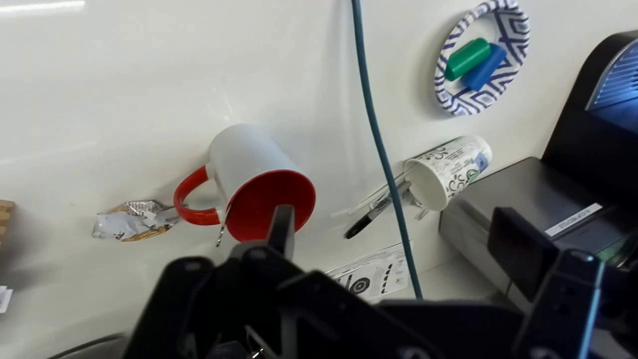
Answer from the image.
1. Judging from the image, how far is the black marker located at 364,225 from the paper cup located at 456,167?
about 6.6 inches
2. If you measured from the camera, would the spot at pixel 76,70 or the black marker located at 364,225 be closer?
the spot at pixel 76,70
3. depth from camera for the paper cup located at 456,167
about 20.7 inches
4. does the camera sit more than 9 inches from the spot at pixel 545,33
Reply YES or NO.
YES
